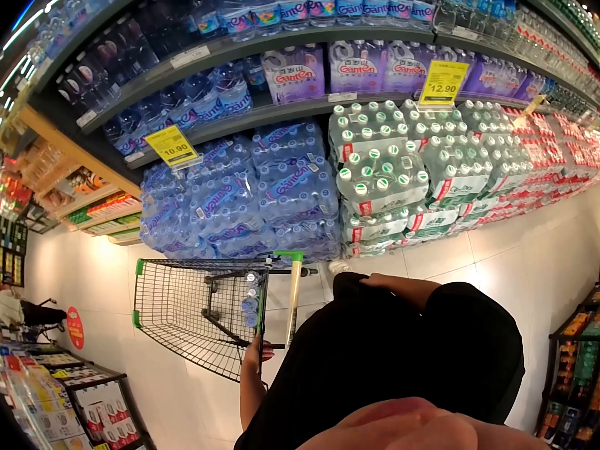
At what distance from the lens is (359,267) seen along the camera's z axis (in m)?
1.524

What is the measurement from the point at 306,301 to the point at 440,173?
1206mm

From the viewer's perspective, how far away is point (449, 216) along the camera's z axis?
83.4 cm

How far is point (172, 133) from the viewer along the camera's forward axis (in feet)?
2.241

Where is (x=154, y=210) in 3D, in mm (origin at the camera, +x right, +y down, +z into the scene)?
(-629, -60, 854)

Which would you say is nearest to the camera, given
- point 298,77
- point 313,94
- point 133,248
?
point 298,77

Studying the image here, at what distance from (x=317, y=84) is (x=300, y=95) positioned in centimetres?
7.7

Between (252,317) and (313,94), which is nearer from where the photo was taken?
(313,94)

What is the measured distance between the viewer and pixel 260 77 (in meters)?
0.728

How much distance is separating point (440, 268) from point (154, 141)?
1918 millimetres

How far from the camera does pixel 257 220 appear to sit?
2.728 feet

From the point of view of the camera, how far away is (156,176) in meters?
0.878

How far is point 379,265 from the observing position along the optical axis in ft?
4.982

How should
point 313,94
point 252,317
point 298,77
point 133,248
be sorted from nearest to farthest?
1. point 298,77
2. point 313,94
3. point 252,317
4. point 133,248

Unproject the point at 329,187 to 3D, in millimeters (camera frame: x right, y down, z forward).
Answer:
(97, -126, 759)

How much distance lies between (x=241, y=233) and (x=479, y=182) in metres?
0.913

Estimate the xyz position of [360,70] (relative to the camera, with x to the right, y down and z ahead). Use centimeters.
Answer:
(19.0, -50.0, 60.5)

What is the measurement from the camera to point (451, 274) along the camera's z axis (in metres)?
1.440

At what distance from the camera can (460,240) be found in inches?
57.41

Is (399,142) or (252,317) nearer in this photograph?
(399,142)

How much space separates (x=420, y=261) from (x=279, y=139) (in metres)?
1.307

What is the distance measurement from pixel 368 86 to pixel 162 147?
2.620 feet

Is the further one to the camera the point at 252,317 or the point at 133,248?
the point at 133,248
